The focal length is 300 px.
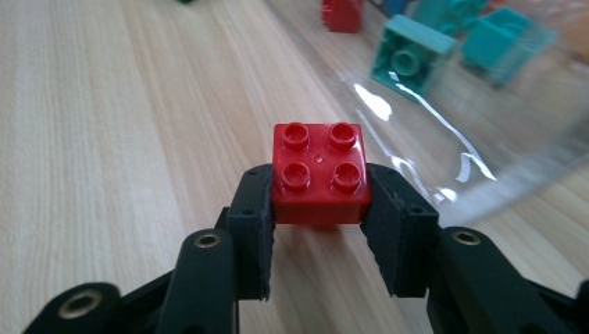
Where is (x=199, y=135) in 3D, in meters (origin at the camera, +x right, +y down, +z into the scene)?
(-0.045, -0.016, 0.145)

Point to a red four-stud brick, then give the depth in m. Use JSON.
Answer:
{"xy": [318, 170], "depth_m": 0.088}

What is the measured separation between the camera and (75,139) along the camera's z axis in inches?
5.58

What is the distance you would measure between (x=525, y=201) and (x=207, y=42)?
18.5 centimetres

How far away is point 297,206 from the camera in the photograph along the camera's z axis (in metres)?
0.084

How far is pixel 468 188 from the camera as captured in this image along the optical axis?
0.134 meters

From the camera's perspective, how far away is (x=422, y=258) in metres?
0.070

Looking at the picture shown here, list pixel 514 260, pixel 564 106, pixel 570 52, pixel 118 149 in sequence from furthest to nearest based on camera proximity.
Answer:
pixel 570 52 → pixel 564 106 → pixel 118 149 → pixel 514 260

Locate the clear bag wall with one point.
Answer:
[445, 118]

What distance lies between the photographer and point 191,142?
0.467ft

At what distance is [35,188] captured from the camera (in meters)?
0.128

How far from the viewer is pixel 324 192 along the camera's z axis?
0.084 meters

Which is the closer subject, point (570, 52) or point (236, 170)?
point (236, 170)

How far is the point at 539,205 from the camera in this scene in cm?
13.0

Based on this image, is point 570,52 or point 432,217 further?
point 570,52

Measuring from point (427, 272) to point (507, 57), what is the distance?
144mm

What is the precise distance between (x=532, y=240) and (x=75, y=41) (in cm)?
25.8

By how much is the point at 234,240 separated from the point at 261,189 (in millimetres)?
16

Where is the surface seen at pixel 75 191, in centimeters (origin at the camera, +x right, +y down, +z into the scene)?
(-9.3, 1.0, 12.8)
